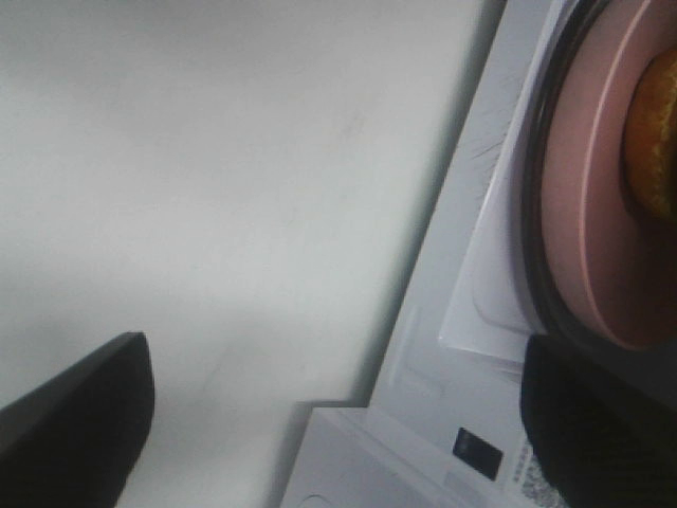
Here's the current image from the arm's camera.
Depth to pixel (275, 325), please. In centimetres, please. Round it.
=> 25 cm
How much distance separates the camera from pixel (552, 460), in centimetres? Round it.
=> 11 cm
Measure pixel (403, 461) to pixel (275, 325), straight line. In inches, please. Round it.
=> 3 in
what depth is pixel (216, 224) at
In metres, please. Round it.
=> 0.22 m
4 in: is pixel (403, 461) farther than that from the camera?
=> yes
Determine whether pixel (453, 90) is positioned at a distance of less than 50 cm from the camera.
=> yes
